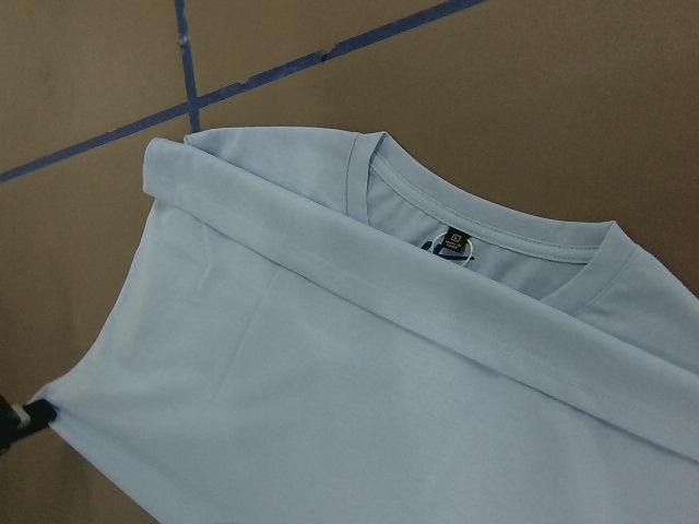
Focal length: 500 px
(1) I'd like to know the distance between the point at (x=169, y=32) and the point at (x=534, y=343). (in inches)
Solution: Around 15.6 in, point to point.
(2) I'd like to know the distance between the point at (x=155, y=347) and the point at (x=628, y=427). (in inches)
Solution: Around 13.4 in, point to point.
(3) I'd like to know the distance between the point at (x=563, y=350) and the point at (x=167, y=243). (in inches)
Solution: Around 12.2 in, point to point.
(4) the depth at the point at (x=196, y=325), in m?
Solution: Its depth is about 0.399 m.
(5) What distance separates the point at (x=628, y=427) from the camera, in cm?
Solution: It's 28.3 cm away.
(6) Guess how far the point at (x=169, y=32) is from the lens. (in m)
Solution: Estimated at 0.445 m.
